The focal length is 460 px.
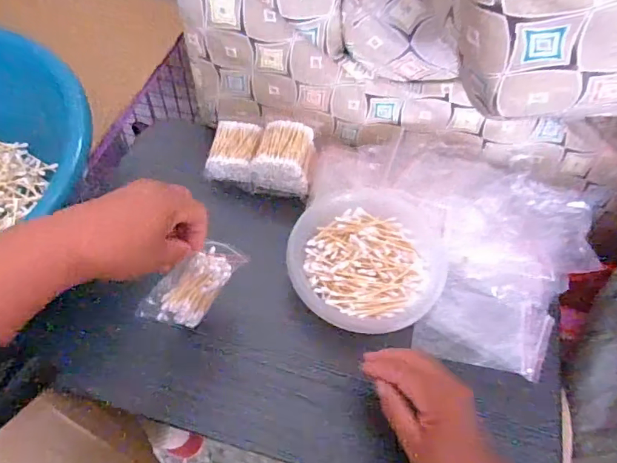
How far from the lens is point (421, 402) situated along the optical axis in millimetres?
471

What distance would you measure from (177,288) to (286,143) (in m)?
0.218

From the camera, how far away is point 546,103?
377 mm

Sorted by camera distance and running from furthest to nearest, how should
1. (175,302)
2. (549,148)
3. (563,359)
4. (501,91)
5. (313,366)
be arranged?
(563,359) → (549,148) → (313,366) → (175,302) → (501,91)

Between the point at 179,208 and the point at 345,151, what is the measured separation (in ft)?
0.944

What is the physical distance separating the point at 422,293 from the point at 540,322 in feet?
0.494

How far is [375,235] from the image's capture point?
1.727ft

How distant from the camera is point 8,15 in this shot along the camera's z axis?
2.960ft

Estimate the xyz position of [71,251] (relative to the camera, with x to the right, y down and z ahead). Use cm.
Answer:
(-16.0, 1.4, 31.1)

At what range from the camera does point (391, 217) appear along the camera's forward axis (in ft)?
1.785

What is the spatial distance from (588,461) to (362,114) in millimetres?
566

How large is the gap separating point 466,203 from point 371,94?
179 mm

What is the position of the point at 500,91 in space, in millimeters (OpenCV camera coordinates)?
(155, -113, 372)

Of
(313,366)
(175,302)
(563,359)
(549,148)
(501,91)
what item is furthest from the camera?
(563,359)

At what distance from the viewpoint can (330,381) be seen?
1.735 ft

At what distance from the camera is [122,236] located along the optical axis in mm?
335

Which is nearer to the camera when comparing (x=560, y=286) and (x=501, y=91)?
(x=501, y=91)

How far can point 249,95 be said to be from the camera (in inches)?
24.04

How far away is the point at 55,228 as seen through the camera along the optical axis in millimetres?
311

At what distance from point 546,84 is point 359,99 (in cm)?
25.7

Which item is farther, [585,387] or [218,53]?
[585,387]

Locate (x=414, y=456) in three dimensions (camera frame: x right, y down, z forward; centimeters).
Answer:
(10.1, 21.5, 44.1)

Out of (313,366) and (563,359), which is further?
(563,359)
